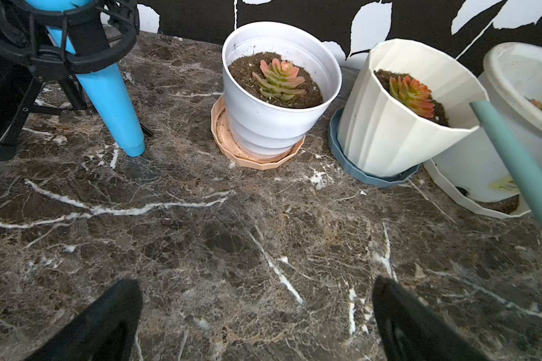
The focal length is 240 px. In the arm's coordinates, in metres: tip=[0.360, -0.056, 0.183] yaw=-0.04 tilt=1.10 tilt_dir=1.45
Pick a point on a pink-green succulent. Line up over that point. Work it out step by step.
Pink-green succulent: pixel (281, 81)
Spot straight below the gripper: (230, 317)
Error right in the picture: about 0.040 m
Error up in the picture: about 0.204 m
Picture right, in the arm's axes = (cos(yaw), sin(yaw)) = (cos(-0.04), sin(-0.04)) = (0.999, -0.040)
Picture up, in the arm's axes = (-sin(yaw), cos(yaw)) = (0.040, 0.999)
Move = error right * picture right + error up * picture up = 0.040 * (0.999, -0.040) + 0.204 * (0.040, 0.999) = (0.048, 0.202) m
Goal = tip + move = (0.360, -0.056) + (0.048, 0.202) = (0.408, 0.146) m
Length of the move = sqrt(0.048^2 + 0.202^2) = 0.208 m
Lined up already (within 0.02 m)? 0.208 >= 0.02, so no
